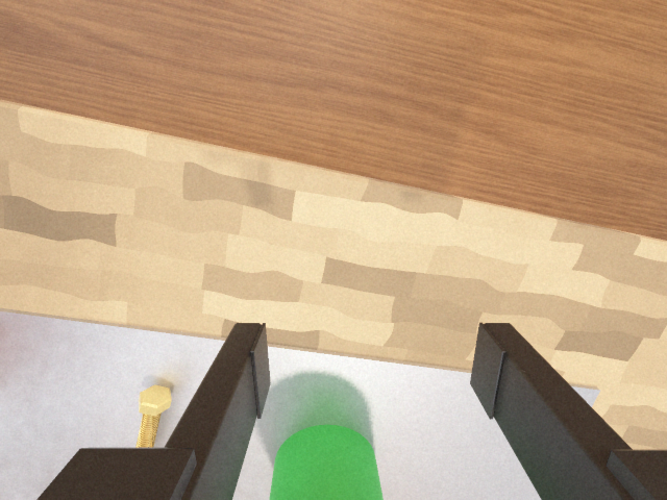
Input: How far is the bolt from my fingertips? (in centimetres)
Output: The fingertips are 15.0cm from the bolt.
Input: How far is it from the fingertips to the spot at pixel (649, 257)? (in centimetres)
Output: 19.3cm from the fingertips.
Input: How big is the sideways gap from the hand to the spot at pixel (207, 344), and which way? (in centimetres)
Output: Around 8.5cm to the left.
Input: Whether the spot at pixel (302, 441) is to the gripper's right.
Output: no
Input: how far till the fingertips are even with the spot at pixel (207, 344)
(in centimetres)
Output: 7.4cm more.
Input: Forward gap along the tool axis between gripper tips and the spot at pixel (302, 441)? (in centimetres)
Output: About 6.7cm along the axis.
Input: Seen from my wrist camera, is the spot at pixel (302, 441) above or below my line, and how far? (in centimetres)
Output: 11.4cm down relative to the gripper axis.
